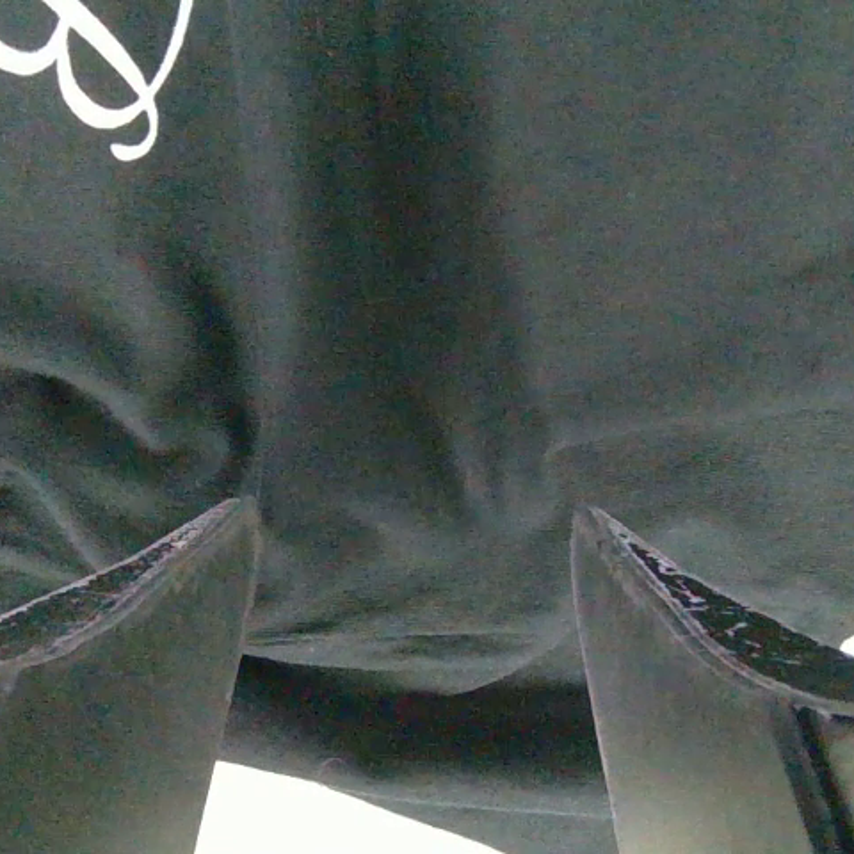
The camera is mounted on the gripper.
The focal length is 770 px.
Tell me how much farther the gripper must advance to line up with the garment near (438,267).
0.042 m.
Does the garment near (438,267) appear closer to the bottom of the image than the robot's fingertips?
No.
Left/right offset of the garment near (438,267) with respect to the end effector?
Right: 0.004 m.
